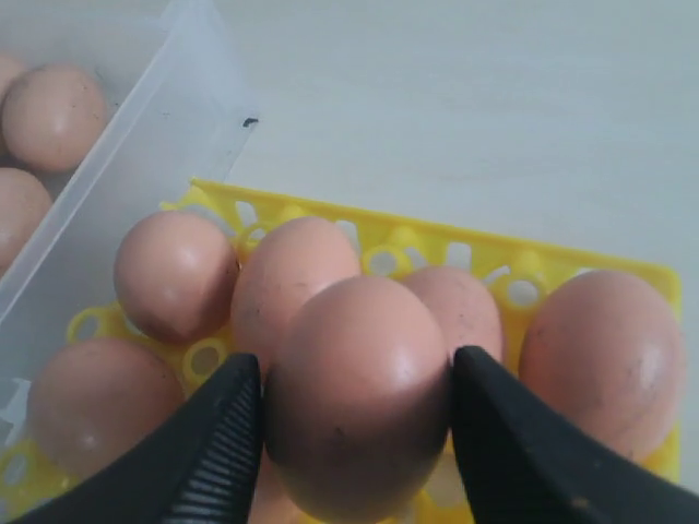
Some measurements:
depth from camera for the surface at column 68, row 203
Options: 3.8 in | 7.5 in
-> 7.5 in
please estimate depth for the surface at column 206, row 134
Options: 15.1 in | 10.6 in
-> 10.6 in
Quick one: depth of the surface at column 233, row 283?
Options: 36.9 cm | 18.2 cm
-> 18.2 cm
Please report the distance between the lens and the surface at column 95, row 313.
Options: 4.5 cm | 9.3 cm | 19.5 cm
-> 19.5 cm
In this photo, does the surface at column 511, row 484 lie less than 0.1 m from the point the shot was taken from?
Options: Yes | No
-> Yes
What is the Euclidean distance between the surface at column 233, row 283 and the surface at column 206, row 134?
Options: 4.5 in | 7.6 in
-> 4.5 in
